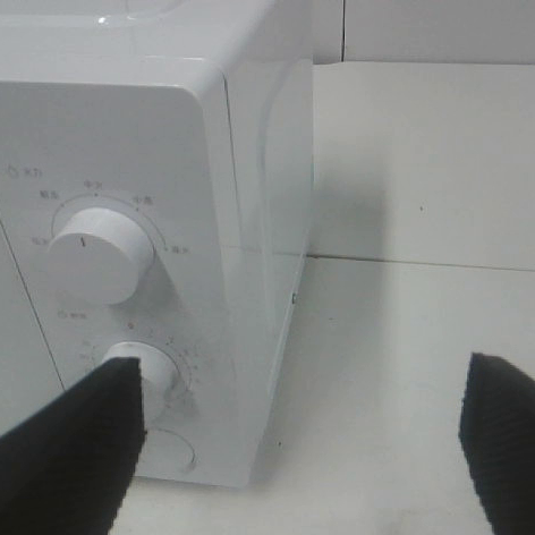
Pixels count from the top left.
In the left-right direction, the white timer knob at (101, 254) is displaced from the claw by 0.075 m left.
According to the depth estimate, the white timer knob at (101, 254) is 0.219 m from the camera.
